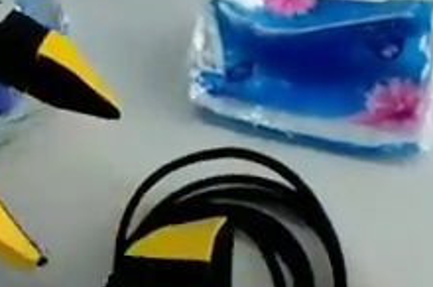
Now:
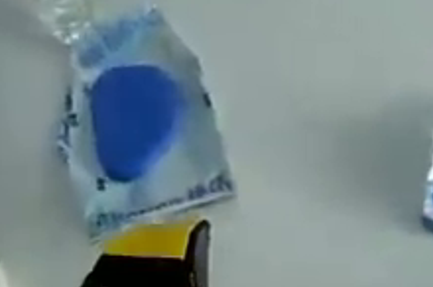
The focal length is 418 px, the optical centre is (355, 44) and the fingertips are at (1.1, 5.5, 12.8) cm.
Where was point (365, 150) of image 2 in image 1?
[168, 58]
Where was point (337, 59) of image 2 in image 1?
out of view
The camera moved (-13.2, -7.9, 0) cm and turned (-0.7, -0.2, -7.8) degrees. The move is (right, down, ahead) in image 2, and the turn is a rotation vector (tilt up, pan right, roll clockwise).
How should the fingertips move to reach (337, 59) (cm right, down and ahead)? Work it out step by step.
Same point in image 1: out of view, so can't triangulate
Estimated depth ≈ 32.9 cm
Right of the camera = (x − centre x) × depth ÷ focal length = (337 − 355) × 32.9 ÷ 418 = -1.4 cm
Down from the camera = (y − centre y) × depth ÷ focal length = (59 − 44) × 32.9 ÷ 418 = 1.2 cm
Offset = (right, down, depth) − fingertips = (-1.4, 1.2, 32.9) − (1.1, 5.5, 12.8) = (-2.5, -4.3, 20.1) cm
Between the fingers? no
